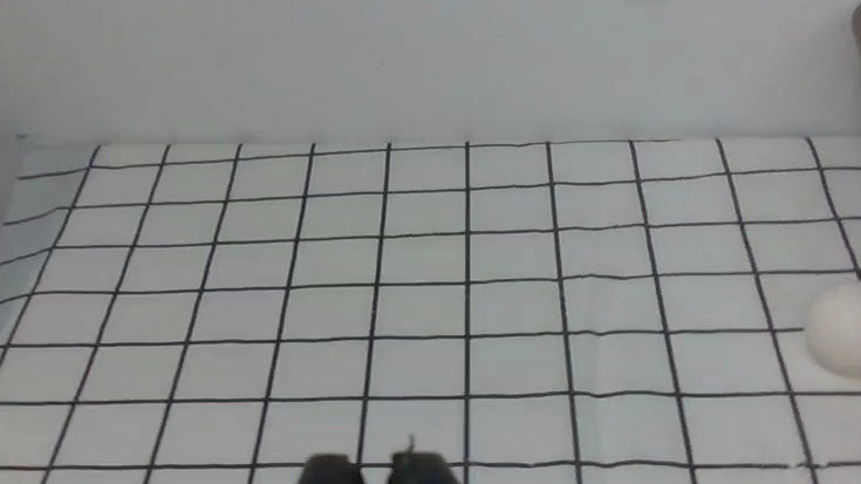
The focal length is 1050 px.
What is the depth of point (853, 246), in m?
0.53
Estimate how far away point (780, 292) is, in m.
0.51
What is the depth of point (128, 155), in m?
0.67
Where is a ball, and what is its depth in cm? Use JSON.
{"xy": [854, 318], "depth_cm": 46.2}
